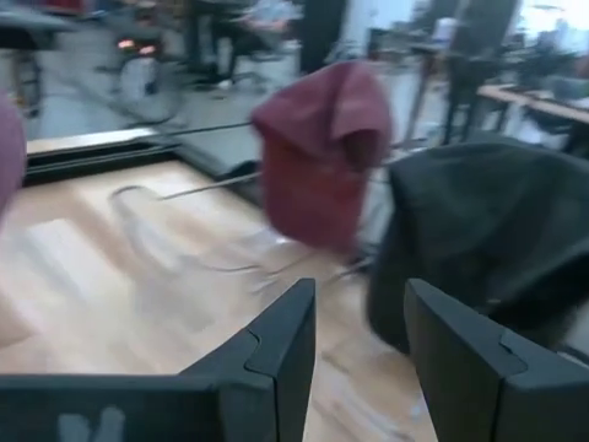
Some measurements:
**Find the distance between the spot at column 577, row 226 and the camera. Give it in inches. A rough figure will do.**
11

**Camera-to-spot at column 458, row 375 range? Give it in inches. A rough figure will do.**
3

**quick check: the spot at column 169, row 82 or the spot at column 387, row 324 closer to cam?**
spot at column 387, row 324

